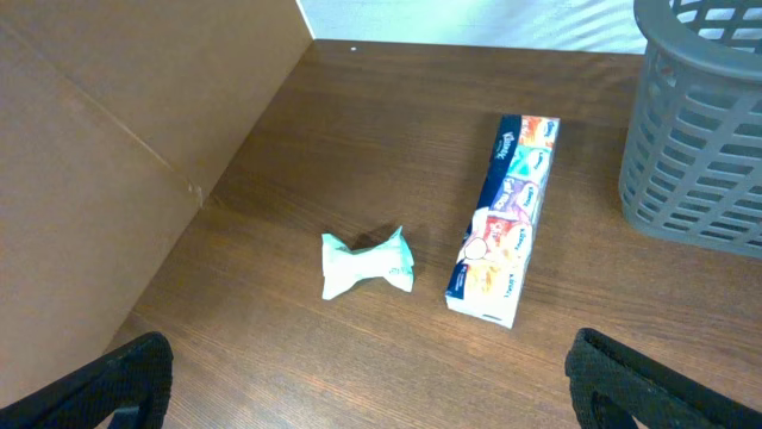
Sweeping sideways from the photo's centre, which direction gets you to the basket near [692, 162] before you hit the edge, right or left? right
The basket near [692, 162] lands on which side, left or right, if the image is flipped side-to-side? left
